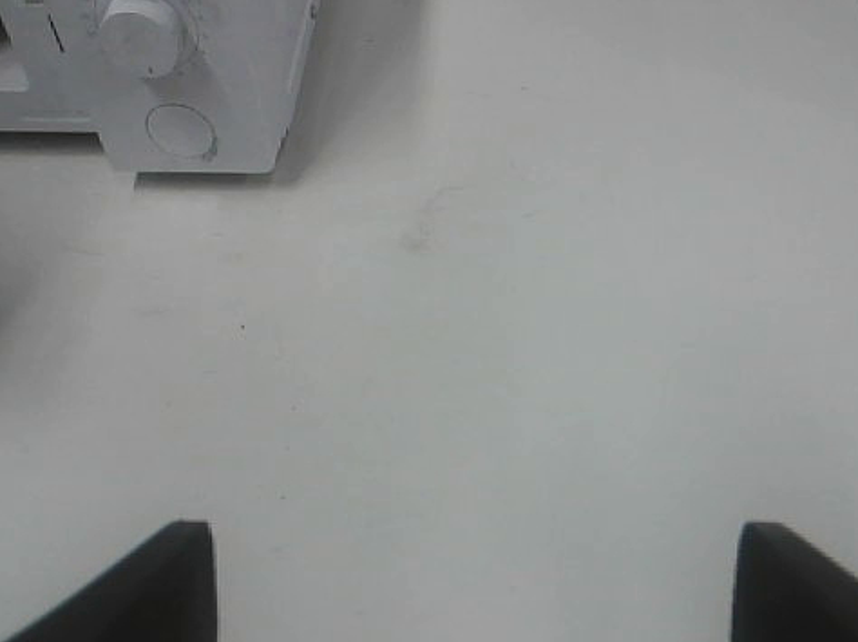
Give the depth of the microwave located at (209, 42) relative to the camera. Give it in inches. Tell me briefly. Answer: About 17.7 inches.
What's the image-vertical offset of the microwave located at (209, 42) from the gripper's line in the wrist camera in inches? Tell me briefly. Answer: Target offset 2.1 inches up.
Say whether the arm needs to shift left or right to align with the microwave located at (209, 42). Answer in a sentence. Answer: That's left.
